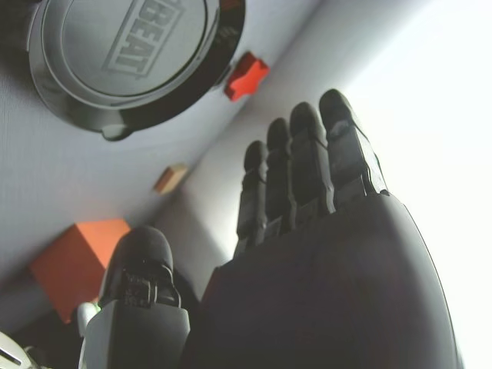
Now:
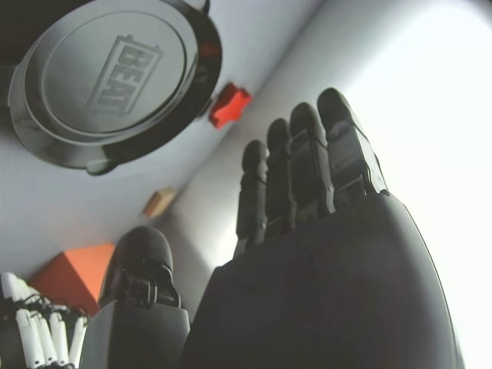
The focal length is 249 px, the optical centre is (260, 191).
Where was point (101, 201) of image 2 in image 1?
[114, 172]
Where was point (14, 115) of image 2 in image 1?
[33, 67]
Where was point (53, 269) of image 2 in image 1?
[65, 240]
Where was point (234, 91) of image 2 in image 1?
[252, 60]
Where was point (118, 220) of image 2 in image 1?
[129, 194]
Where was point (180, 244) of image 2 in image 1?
[189, 223]
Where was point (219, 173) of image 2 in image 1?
[231, 150]
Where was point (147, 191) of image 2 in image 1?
[160, 166]
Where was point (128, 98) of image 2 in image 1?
[147, 59]
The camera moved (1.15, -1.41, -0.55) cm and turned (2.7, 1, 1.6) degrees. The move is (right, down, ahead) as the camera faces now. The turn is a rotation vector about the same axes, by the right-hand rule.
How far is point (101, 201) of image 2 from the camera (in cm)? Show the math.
Match in image 1: (114, 172)
Lens distortion: small
Corrected for the turn = (114, 172) rotated by (-2.7, -1, -1.6) degrees = (108, 188)
Parallax in y = 188 - 201 = -13 px
Pixels from centre = 188 - 191 = -3 px
Depth = (focal length * move down - pixels from centre * move ahead) / parallax = (249 * (-1.41) - (-3) * (-0.55)) / (-13) = (-351.09 - 1.65) / (-13) = -352.74 / (-13) = 27.1 cm
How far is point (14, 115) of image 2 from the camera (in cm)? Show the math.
Match in image 1: (33, 67)
Lens distortion: too large to triangulate
Depth ≈ 12.3 cm
